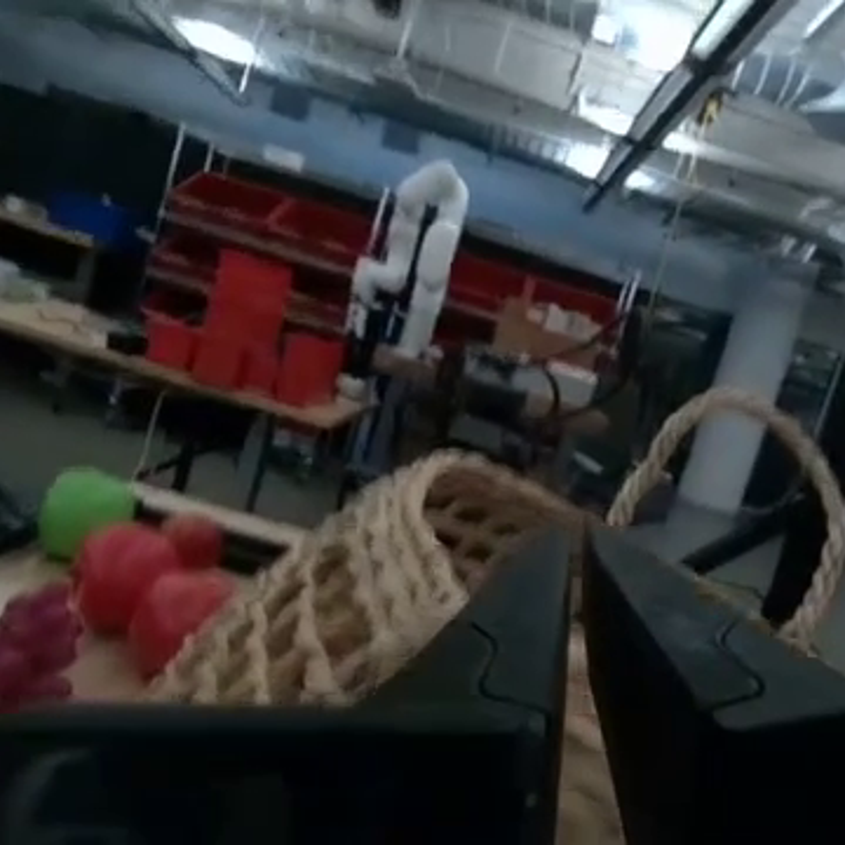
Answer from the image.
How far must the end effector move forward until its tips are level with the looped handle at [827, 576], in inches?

11 in.

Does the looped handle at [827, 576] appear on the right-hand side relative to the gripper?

Yep.

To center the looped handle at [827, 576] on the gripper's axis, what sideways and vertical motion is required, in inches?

Right 6 in, down 6 in.

